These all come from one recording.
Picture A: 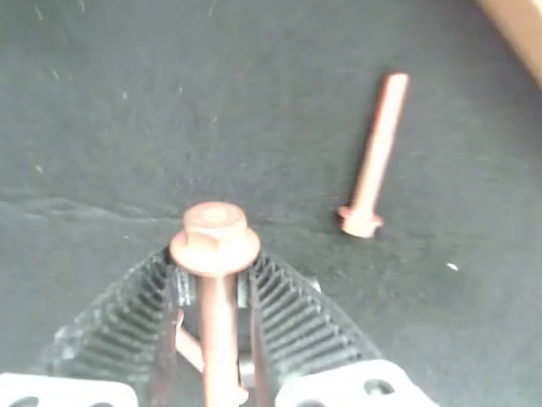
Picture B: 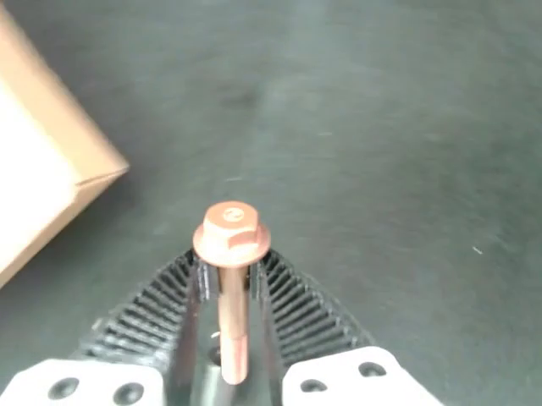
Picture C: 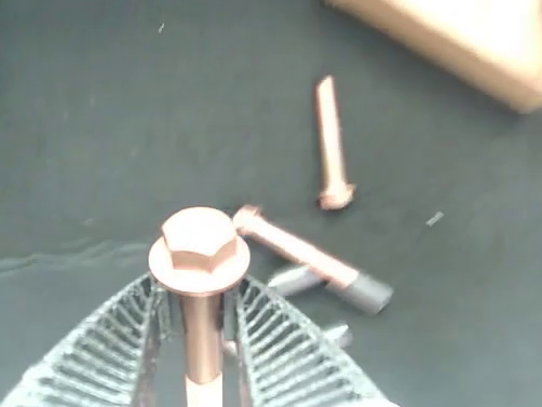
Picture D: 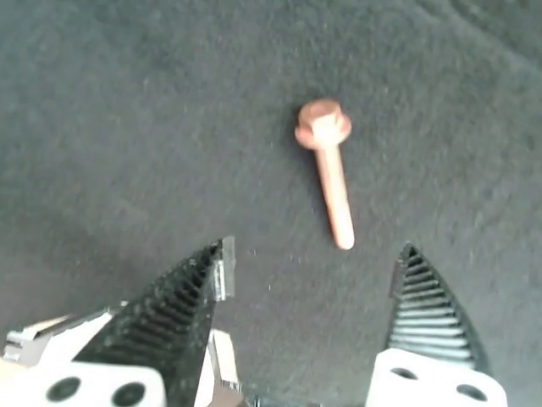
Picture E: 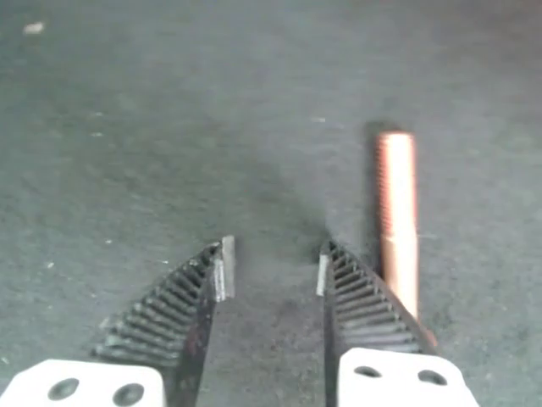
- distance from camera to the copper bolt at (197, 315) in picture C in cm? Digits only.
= 12.2
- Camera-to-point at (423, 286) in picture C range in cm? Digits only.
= 29.9
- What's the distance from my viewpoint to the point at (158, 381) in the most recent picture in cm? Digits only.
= 7.6
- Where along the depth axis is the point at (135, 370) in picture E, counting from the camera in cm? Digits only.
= 7.8
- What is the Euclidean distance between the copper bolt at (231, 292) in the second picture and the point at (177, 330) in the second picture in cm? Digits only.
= 3.4
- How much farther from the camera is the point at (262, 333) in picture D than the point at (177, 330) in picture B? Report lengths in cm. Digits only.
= 13.7
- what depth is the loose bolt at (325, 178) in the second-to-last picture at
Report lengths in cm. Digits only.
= 15.5
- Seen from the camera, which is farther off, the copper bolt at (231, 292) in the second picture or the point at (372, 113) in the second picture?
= point at (372, 113) in the second picture
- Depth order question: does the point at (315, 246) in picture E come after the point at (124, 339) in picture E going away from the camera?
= yes
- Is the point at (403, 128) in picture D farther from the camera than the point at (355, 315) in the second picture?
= no
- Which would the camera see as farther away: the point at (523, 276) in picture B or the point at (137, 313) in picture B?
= point at (523, 276) in picture B
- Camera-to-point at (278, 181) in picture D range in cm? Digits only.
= 16.8
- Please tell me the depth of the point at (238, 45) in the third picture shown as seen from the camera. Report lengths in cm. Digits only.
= 29.0
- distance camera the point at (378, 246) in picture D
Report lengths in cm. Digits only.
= 18.2
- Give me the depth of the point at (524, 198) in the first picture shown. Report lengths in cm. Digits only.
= 22.1
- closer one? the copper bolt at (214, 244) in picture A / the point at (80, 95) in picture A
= copper bolt at (214, 244) in picture A
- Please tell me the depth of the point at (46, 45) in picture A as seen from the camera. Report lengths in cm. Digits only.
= 18.2
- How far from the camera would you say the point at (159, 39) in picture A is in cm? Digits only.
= 18.4
